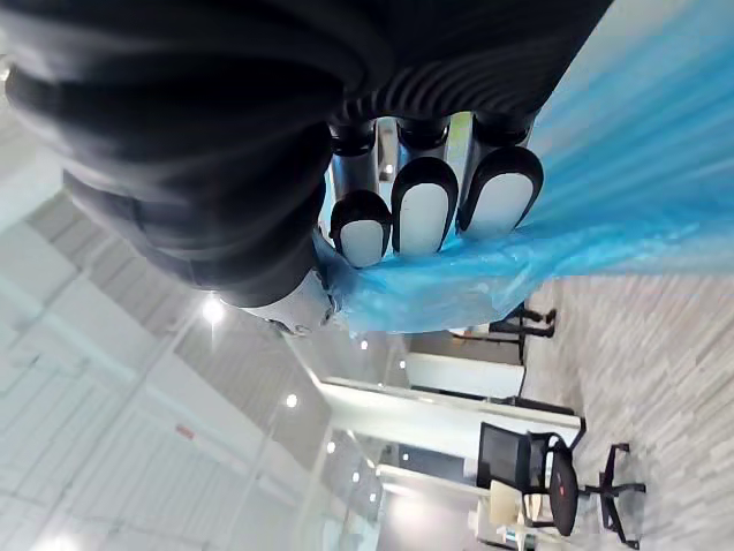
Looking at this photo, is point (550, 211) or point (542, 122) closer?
point (550, 211)

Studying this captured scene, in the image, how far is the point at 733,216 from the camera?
118mm

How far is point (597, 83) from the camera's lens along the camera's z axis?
0.199 meters

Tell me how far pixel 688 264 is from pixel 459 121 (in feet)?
0.316

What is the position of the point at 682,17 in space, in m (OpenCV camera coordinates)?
(0.162, -0.132, 0.181)

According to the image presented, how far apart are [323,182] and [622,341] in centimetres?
203.9

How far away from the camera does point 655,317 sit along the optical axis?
1.412m

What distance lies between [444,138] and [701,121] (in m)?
0.125

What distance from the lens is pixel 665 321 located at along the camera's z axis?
1.333m

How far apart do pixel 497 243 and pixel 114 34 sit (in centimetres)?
11.3

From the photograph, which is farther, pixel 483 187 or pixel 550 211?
pixel 550 211

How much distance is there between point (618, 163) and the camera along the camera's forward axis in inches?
5.86

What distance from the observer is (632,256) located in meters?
0.125

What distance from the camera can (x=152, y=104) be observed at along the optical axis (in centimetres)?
4.2

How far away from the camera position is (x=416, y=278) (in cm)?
12.9

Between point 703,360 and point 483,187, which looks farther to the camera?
point 703,360

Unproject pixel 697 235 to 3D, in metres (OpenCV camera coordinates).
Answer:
(0.113, -0.013, 0.121)
